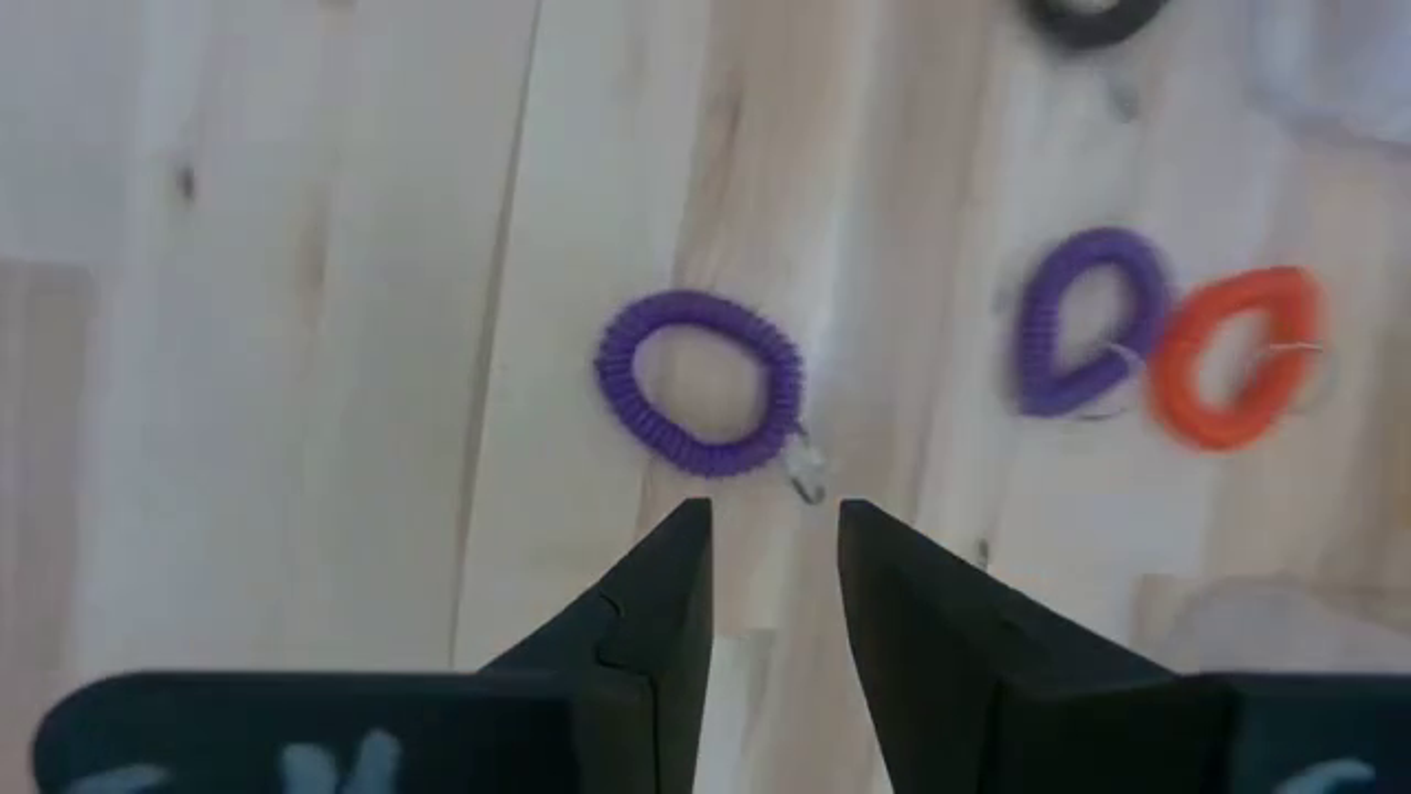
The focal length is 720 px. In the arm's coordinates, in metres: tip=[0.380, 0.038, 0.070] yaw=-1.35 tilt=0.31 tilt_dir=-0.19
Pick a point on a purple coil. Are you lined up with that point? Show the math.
Purple coil: pixel (684, 307)
Going straight down, the gripper lands at: (708, 445)
Offset right in the picture ≈ -0.007 m
Offset up in the picture ≈ 0.036 m
Picture right, in the arm's axes = (cos(yaw), sin(yaw)) = (cos(-1.35), sin(-1.35)) = (0.219, -0.976)
Picture up, in the arm's axes = (-sin(yaw), cos(yaw)) = (0.976, 0.219)
Move = offset right · picture right + offset up · picture up = -0.007 · (0.219, -0.976) + 0.036 · (0.976, 0.219) = (0.034, 0.015) m
Target = tip + move = (0.380, 0.038) + (0.034, 0.015) = (0.414, 0.053) m
Length of the move = √(0.034² + 0.015²) = 0.037 m
Lined up (within 0.02 m)? 0.037 ≥ 0.02, so no
